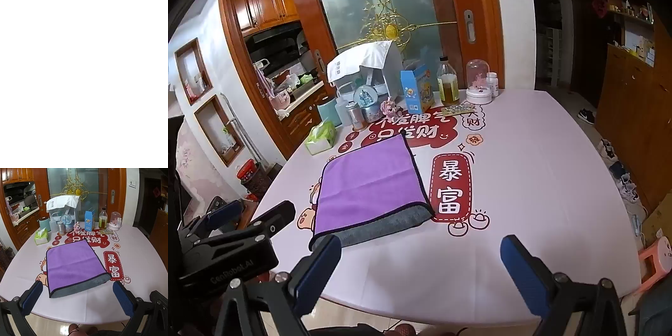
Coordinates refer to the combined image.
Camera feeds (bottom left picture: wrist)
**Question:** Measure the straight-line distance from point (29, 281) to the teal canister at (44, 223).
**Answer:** Roughly 51.4 cm.

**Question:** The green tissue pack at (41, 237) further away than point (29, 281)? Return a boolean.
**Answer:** true

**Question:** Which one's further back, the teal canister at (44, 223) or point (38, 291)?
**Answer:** Farther: the teal canister at (44, 223)

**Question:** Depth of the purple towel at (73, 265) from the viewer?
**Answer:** I'd estimate 43.2 cm.

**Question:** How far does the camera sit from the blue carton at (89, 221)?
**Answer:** 64.9 cm, roughly.

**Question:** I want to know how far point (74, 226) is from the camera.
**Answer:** Approximately 64.5 cm.

